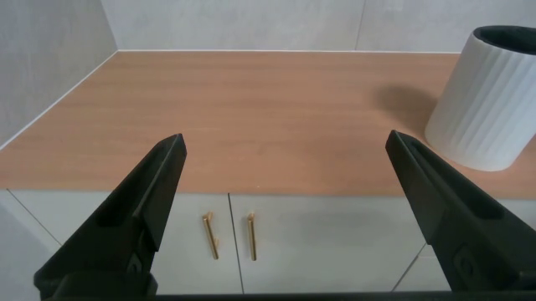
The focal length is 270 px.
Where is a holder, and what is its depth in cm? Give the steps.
Pixel: (491, 95)
Opposite edges: (464, 164), (529, 27)
Size in the image = √((529 - 464)² + (164 - 27)²) = 152 px
Real size ≈ 23.8 cm
Distance from the camera = focal length × real size / size in the image = 270 × 23.8 / 152 = 42.3 cm
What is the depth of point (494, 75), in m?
0.386
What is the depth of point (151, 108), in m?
0.620
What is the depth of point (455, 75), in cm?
45.0
